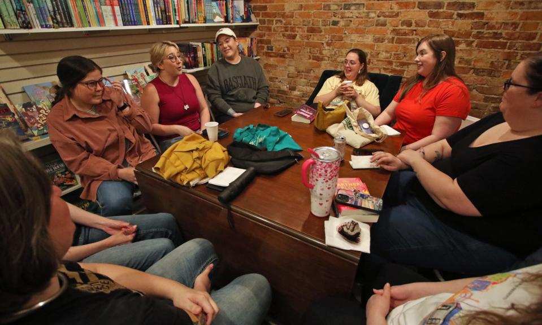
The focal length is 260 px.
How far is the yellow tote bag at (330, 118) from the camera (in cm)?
175.3
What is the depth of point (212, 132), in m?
1.54
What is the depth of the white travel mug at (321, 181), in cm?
93.8
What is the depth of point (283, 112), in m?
2.17
